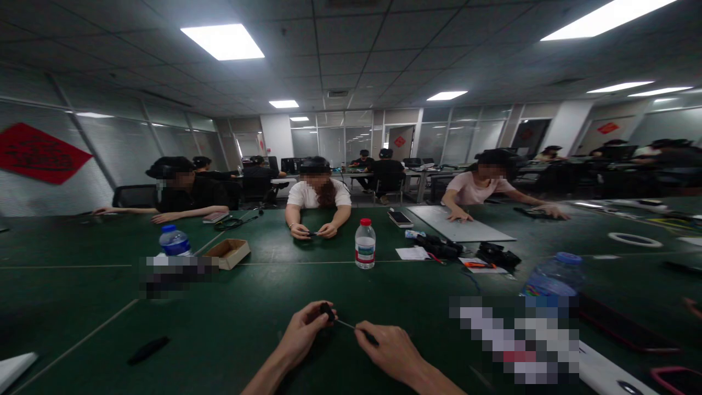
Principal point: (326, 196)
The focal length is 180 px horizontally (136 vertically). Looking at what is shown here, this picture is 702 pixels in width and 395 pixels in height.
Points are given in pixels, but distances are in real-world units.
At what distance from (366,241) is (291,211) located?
0.607 meters

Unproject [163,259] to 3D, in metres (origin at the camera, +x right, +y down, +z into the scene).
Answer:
(-0.559, 0.288, 0.605)

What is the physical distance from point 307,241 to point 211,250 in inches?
14.98

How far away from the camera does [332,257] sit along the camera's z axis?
0.680 m

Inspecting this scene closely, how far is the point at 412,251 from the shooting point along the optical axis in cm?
67.7

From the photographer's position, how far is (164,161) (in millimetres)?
1159

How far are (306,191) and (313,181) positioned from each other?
11.4 cm

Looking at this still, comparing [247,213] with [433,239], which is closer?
[433,239]

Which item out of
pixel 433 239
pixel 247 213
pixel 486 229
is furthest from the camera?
pixel 247 213

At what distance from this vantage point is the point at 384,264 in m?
0.612

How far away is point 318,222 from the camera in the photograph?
98.9 centimetres

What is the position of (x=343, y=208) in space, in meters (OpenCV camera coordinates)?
(0.107, 0.095, 1.054)

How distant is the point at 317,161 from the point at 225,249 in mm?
736

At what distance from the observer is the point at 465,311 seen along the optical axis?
0.406 meters

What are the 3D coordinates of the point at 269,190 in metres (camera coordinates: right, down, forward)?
(-1.039, -0.148, 3.220)

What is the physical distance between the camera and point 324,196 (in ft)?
3.866

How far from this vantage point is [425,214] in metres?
1.062

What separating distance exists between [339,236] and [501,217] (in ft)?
3.133

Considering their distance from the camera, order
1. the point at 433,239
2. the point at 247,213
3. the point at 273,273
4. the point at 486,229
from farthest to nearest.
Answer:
the point at 247,213 → the point at 486,229 → the point at 433,239 → the point at 273,273

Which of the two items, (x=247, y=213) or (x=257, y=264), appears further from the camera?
(x=247, y=213)

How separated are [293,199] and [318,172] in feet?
0.951

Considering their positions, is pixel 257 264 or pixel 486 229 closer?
pixel 257 264

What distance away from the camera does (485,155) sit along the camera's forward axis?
127.4 centimetres
